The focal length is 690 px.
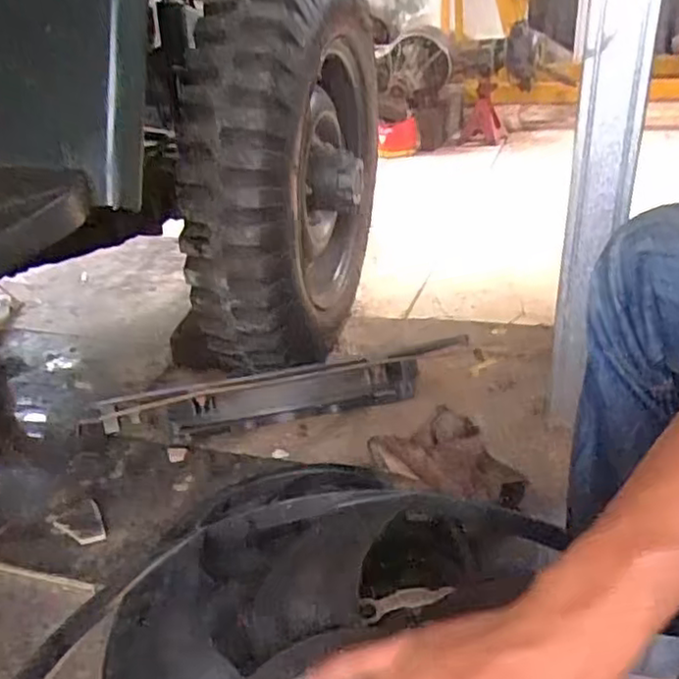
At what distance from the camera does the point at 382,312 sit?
1543 millimetres

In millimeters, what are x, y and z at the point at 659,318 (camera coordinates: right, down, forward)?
(217, -14, 472)

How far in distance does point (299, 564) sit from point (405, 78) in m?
2.372

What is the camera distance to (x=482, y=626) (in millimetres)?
327

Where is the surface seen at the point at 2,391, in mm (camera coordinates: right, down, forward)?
(-651, 102, 1312)

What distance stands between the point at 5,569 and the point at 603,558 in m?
0.821

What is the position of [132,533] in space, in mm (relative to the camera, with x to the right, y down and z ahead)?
(-283, 265, 926)

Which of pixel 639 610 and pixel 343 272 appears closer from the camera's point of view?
pixel 639 610

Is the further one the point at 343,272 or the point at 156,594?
the point at 343,272

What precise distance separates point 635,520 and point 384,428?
0.793 m

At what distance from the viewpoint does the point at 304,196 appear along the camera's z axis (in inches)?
44.46

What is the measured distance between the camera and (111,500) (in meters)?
0.983

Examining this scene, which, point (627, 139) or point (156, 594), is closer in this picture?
point (156, 594)

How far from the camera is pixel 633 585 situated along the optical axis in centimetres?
30.8

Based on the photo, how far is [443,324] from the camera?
1385mm

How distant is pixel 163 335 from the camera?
141.2cm

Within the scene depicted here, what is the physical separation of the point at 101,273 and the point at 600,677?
1647mm

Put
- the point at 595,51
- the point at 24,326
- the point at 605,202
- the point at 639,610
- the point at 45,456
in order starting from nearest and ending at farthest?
the point at 639,610 < the point at 595,51 < the point at 605,202 < the point at 45,456 < the point at 24,326

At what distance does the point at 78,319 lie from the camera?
1530 mm

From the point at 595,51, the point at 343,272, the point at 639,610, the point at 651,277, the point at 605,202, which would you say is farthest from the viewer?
the point at 343,272

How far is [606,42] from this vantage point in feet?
2.577

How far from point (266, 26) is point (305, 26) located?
0.066 m

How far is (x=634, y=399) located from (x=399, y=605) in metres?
0.230
